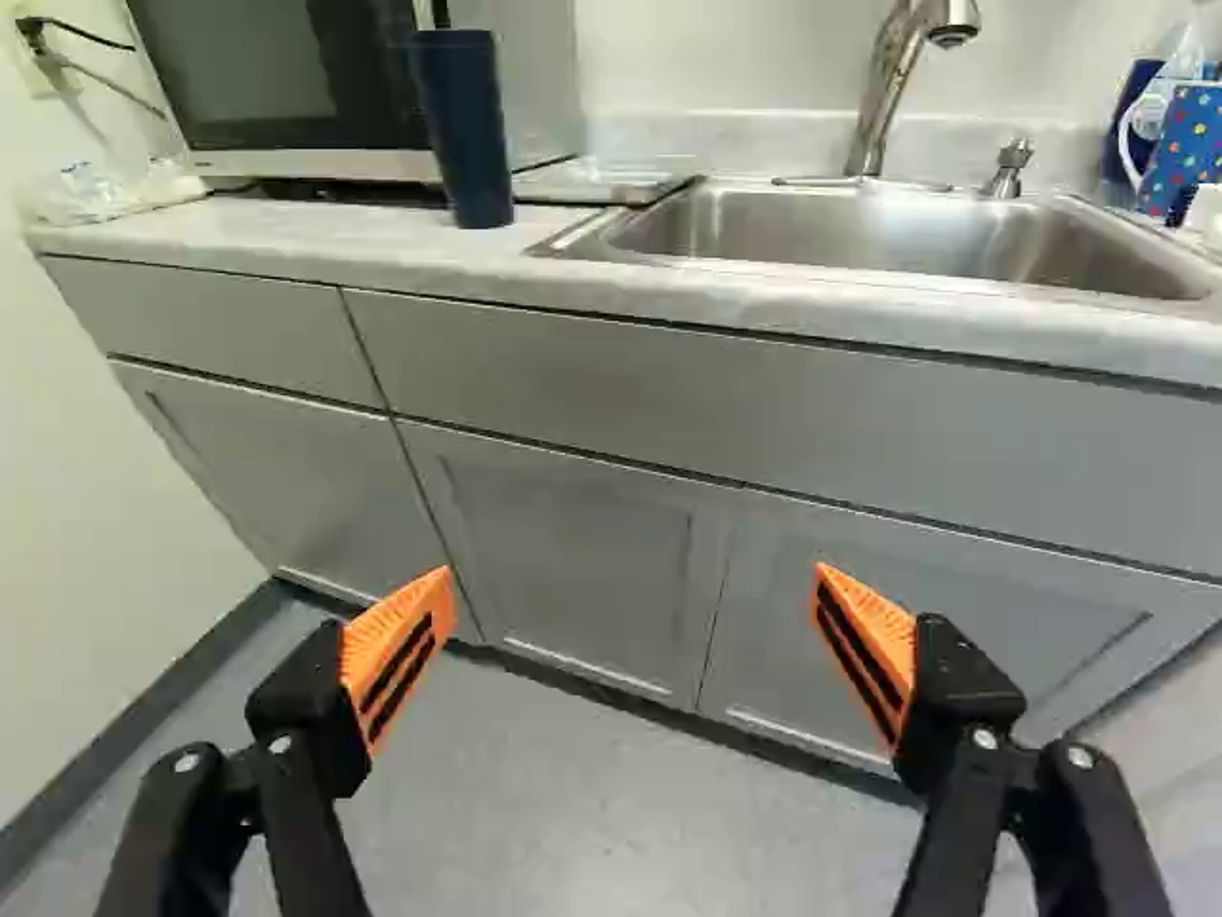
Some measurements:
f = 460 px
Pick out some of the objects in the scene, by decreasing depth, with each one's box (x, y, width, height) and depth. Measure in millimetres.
gray cabinet: [113, 361, 334, 243], 798 mm
stainless steel sink: [535, 180, 681, 120], 690 mm
gray cabinet: [401, 422, 330, 285], 684 mm
silver faucet: [980, 136, 55, 63], 609 mm
microwave: [126, 0, 458, 181], 580 mm
silver faucet: [844, 0, 137, 176], 578 mm
gray cabinet: [699, 495, 523, 275], 490 mm
dark blue tumbler: [403, 29, 111, 200], 426 mm

